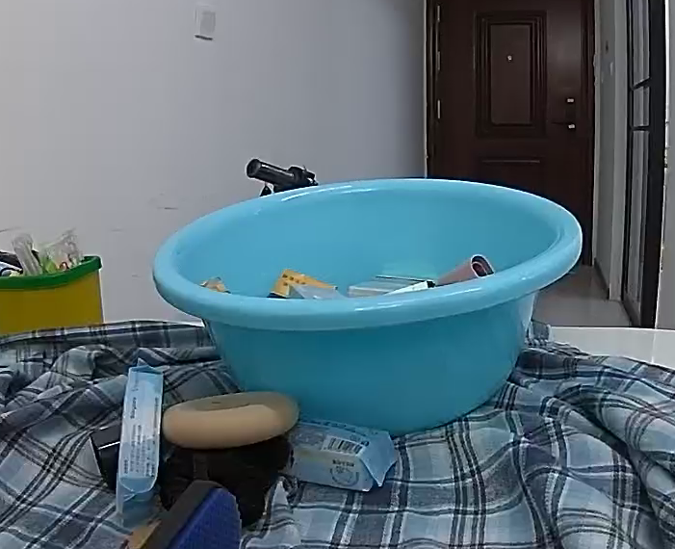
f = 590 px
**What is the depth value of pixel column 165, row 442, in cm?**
29.6 centimeters.

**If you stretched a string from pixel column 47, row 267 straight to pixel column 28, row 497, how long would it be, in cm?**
31.6 centimeters.

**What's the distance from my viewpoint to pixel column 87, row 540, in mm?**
269 millimeters.

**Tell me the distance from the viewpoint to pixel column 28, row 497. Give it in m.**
0.305 meters.

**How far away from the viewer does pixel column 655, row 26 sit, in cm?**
204.7 centimeters.

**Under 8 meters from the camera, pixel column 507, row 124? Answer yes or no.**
Yes.

